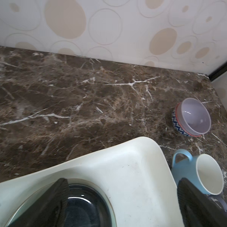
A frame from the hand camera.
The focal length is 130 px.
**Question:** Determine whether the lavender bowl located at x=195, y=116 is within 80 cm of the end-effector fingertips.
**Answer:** yep

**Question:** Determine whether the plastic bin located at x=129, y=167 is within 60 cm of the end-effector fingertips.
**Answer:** yep

